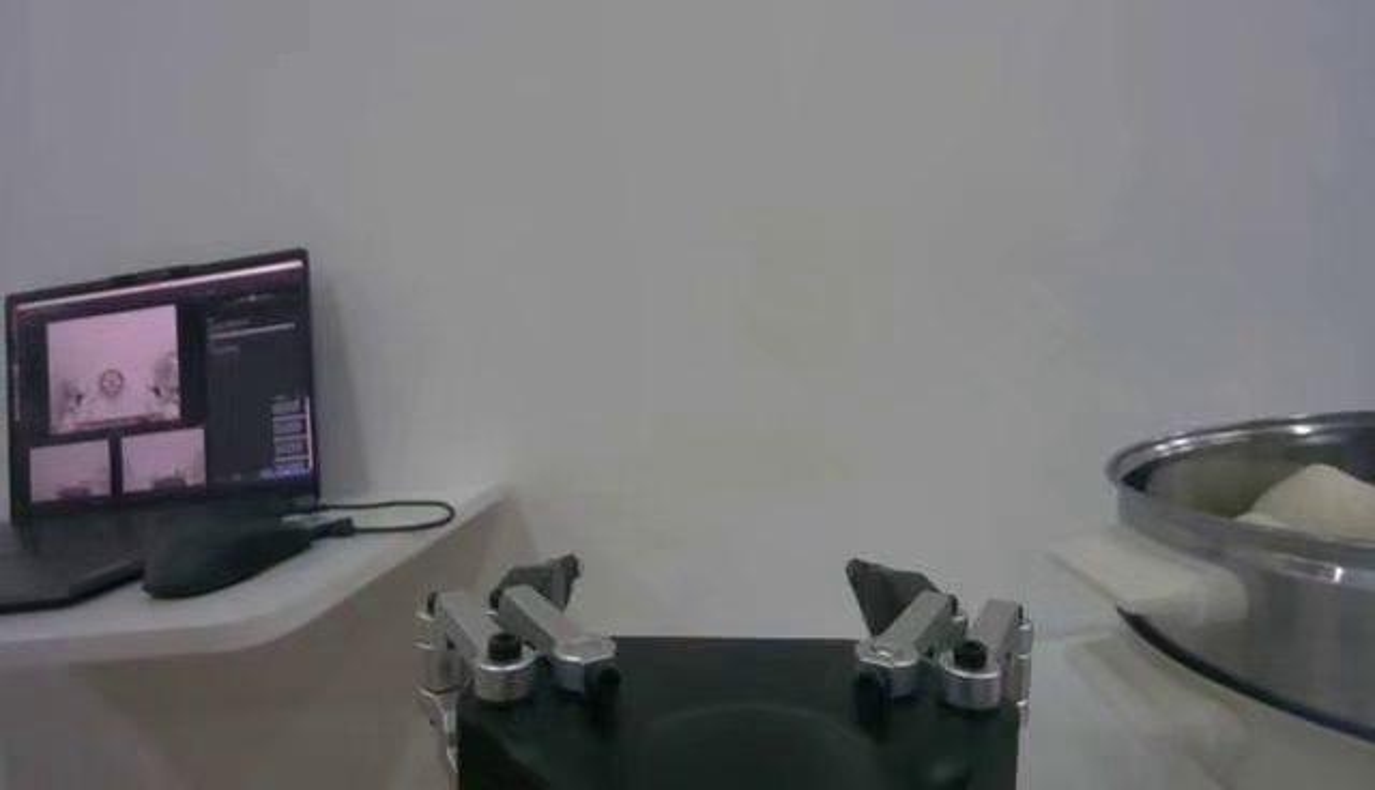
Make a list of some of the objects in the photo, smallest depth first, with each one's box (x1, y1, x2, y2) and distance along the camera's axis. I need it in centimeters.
1. silver metal pot: [1106, 412, 1375, 741]; 27.9 cm
2. black computer mouse: [142, 520, 314, 599]; 44.2 cm
3. black laptop: [0, 249, 318, 612]; 73.7 cm

